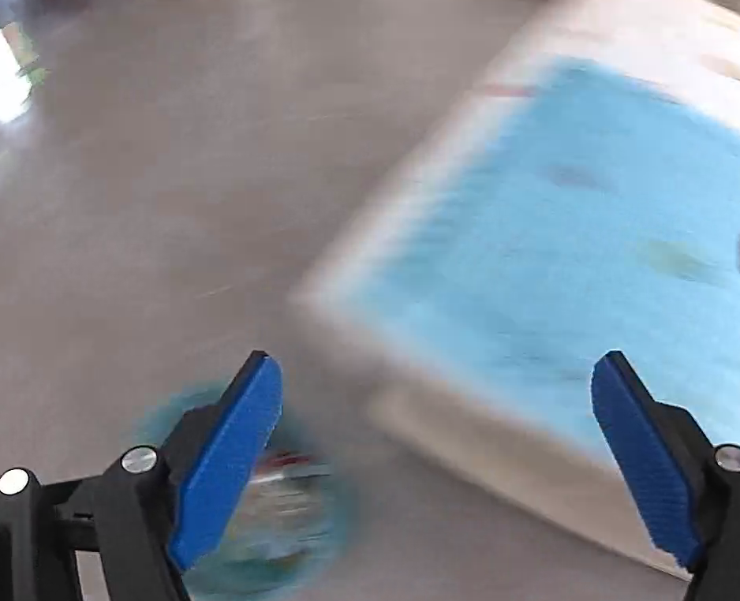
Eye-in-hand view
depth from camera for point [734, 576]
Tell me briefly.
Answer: Somewhere near 42 millimeters.
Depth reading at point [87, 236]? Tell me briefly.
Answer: 944 millimeters, roughly.
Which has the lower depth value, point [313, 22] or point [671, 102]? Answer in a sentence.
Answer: It's point [671, 102].
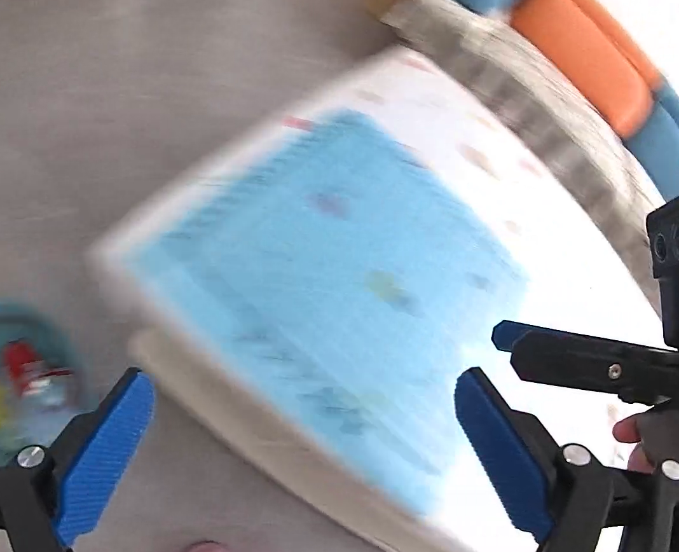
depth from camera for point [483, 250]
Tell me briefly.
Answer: Somewhere near 476 millimeters.
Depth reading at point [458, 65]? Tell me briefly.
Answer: 1112 millimeters, roughly.
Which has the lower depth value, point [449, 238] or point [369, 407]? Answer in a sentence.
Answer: It's point [369, 407].
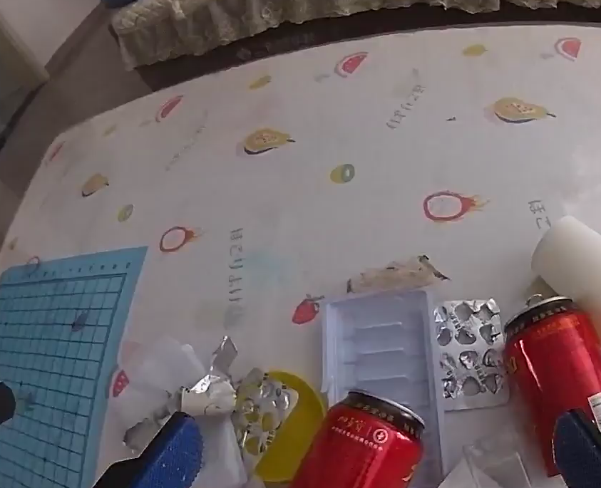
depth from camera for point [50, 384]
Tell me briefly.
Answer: Somewhere near 431 millimeters.
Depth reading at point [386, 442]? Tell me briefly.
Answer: 215 millimeters, roughly.
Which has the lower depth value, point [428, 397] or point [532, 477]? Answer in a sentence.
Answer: It's point [532, 477].
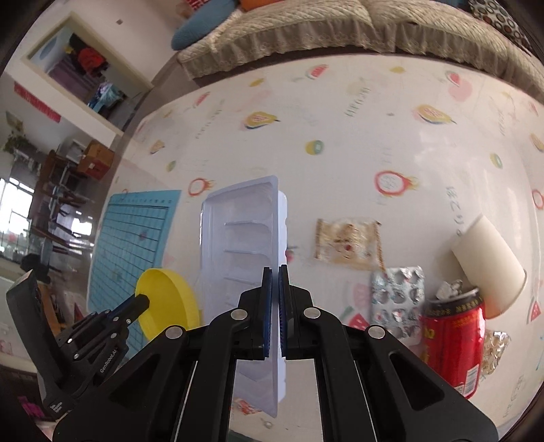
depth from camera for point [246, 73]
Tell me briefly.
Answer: Somewhere near 394 millimeters.
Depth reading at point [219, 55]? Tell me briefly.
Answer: 783 millimeters, roughly.
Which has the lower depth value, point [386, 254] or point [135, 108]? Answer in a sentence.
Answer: It's point [386, 254].
